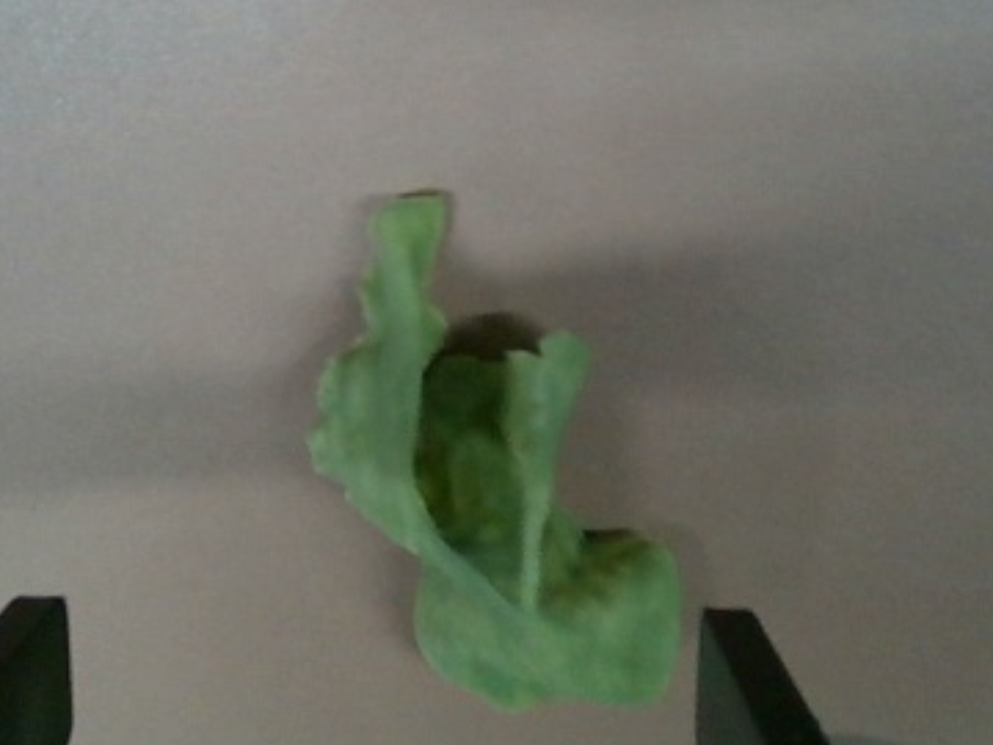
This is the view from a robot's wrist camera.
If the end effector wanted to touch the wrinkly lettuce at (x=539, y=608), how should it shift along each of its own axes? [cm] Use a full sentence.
In the end effector's own frame, reaching the wrinkly lettuce at (x=539, y=608) takes a move of 2.9 centimetres to the right, 2.0 centimetres down and 6.5 centimetres forward.

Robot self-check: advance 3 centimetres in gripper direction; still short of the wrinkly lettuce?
yes

